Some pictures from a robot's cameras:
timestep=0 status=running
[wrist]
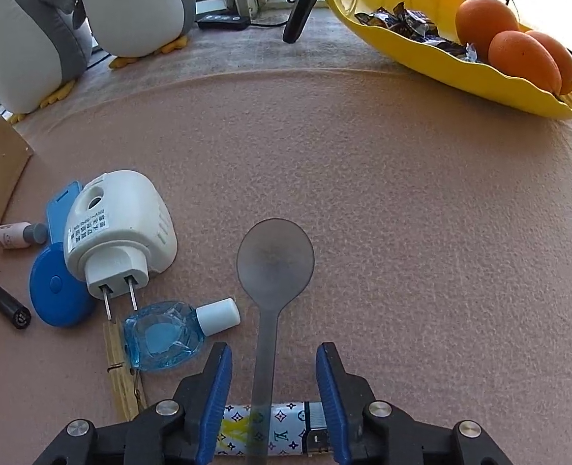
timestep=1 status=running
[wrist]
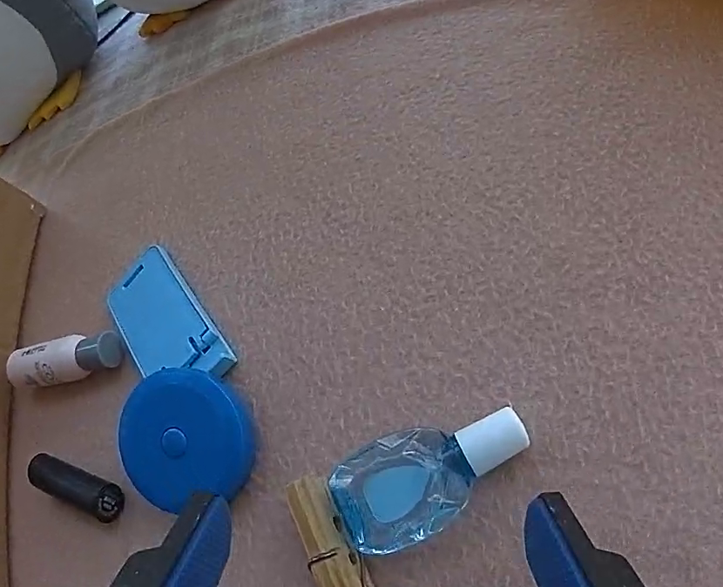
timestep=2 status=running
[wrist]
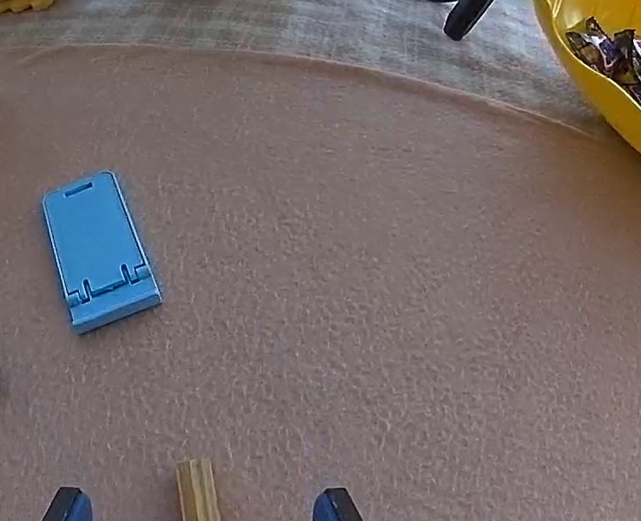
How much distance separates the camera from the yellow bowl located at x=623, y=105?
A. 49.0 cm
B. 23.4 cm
B. 23.4 cm

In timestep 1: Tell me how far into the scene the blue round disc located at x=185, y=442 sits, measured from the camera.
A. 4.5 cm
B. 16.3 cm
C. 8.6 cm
B. 16.3 cm

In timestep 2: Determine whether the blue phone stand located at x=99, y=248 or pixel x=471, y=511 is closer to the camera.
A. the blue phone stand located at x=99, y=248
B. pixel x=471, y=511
B. pixel x=471, y=511

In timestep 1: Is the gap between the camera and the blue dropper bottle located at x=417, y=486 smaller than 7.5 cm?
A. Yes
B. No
B. No

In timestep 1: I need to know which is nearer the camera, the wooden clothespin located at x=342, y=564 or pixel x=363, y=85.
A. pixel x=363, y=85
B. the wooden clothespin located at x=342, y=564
B. the wooden clothespin located at x=342, y=564

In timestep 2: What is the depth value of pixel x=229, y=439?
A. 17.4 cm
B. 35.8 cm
A. 17.4 cm

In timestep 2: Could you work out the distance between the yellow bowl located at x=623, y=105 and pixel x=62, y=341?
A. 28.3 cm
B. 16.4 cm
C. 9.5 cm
A. 28.3 cm

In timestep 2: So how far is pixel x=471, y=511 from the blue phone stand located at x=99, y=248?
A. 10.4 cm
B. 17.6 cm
B. 17.6 cm

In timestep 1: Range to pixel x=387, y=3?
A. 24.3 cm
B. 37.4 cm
A. 24.3 cm

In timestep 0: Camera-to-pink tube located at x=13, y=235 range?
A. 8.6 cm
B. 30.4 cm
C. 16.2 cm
C. 16.2 cm

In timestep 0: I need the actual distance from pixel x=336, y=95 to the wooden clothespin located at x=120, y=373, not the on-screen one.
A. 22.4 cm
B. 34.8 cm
A. 22.4 cm

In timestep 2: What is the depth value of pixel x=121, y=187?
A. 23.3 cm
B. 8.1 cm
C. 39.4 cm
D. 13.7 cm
A. 23.3 cm

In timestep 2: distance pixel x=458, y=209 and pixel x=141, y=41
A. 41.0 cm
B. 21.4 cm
B. 21.4 cm

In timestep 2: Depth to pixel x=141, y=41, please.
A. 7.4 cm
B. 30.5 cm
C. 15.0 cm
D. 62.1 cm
B. 30.5 cm

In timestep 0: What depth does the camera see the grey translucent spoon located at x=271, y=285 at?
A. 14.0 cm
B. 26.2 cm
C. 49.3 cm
A. 14.0 cm

